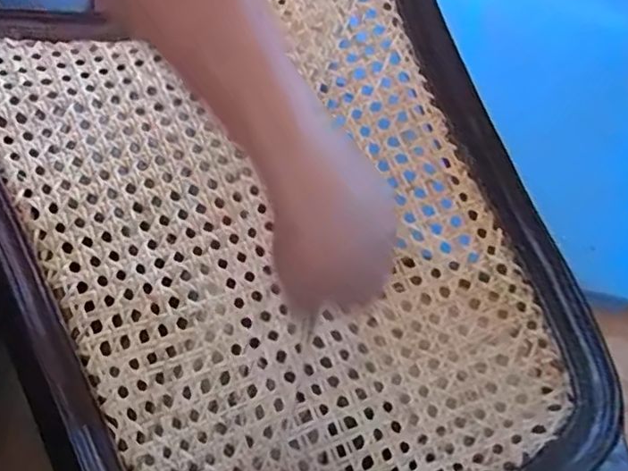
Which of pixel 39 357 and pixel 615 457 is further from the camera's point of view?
pixel 615 457

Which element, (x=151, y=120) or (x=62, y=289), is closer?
(x=62, y=289)

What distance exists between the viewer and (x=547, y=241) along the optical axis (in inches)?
17.82

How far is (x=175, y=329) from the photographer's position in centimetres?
38.2

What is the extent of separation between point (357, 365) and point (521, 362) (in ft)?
0.37

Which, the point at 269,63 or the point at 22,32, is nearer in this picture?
the point at 269,63

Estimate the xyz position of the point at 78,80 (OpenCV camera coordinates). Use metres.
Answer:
(-0.179, -0.117, 0.419)

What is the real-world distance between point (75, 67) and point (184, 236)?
15.8 centimetres

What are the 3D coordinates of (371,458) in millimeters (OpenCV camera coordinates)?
(36, 154, 409)

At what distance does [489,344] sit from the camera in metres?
0.44

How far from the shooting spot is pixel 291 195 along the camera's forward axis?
304 millimetres

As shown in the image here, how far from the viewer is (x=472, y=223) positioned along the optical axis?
0.46 meters

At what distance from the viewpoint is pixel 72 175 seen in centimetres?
38.9

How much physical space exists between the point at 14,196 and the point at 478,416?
1.166 feet

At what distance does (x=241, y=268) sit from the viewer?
1.360 feet

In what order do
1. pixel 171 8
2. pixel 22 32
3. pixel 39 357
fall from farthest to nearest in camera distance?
pixel 22 32 > pixel 39 357 > pixel 171 8

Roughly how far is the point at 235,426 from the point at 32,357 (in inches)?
5.48

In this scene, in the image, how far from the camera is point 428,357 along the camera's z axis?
43.3 cm

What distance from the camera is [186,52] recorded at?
0.28 m

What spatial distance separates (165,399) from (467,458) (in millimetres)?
214

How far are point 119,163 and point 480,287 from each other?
0.28m

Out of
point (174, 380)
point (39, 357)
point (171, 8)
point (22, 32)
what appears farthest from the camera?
point (22, 32)

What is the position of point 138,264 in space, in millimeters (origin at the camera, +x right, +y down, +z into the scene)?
(-122, 20, 387)
